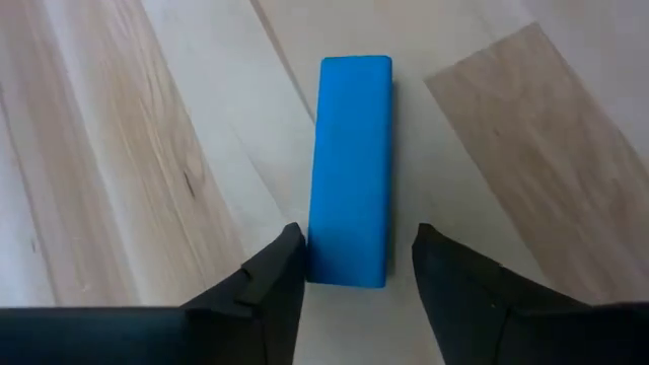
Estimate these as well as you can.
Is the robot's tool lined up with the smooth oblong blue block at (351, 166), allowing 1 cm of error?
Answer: No
